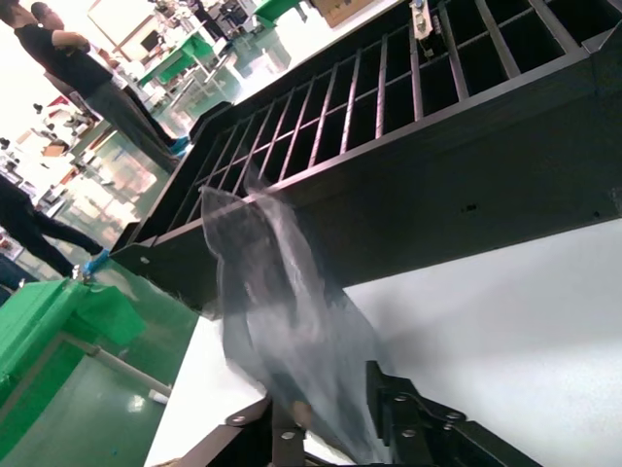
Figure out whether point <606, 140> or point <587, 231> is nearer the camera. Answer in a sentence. Point <606, 140> is in front.
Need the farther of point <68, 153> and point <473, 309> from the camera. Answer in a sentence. Point <68, 153> is deeper.
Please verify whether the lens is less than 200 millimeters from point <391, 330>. No.
